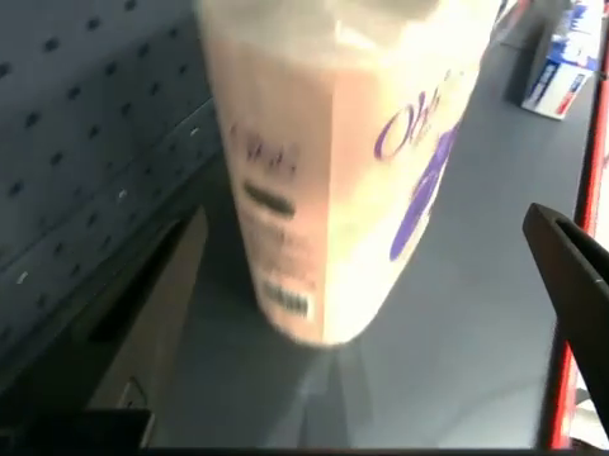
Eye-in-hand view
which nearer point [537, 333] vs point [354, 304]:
Point [354, 304]
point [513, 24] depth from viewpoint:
0.43 m
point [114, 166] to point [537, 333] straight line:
0.29 m
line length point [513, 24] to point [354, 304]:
0.40 m
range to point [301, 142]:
0.13 m
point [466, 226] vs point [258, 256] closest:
Point [258, 256]
